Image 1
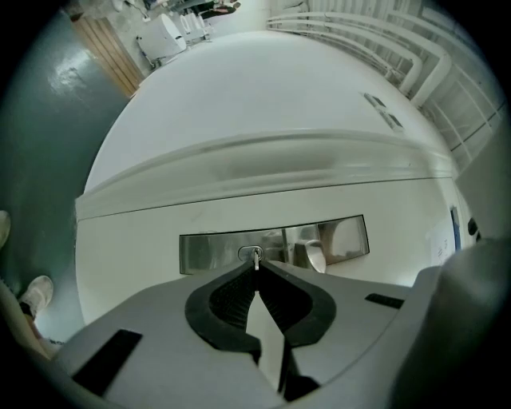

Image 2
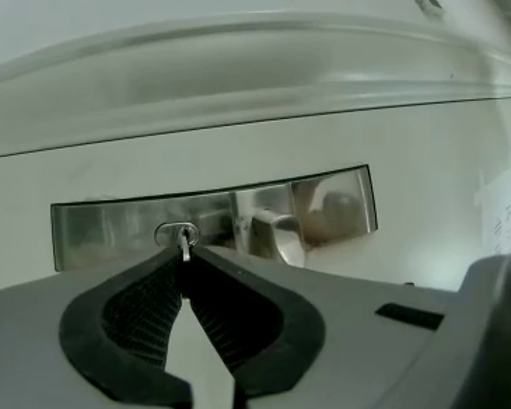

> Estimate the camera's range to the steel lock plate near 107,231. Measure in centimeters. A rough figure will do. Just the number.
16
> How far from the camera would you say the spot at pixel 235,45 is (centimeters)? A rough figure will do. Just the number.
17
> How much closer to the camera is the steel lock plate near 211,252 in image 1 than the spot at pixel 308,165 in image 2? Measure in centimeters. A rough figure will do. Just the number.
4
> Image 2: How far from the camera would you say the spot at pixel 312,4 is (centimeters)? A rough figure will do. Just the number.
19
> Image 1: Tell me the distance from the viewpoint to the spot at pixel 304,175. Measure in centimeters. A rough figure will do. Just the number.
20
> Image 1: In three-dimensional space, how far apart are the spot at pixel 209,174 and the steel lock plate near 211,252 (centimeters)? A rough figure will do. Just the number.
14
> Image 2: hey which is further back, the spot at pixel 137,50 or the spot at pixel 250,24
spot at pixel 250,24
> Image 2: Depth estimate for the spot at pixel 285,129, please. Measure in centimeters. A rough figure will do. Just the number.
21
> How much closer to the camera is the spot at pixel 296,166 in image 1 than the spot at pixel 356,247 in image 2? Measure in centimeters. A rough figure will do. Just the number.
3
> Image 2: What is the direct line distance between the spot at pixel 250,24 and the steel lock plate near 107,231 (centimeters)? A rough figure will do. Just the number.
24
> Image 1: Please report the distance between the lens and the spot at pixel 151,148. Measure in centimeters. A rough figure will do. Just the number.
25
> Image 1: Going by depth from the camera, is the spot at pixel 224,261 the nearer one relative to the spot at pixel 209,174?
Yes.
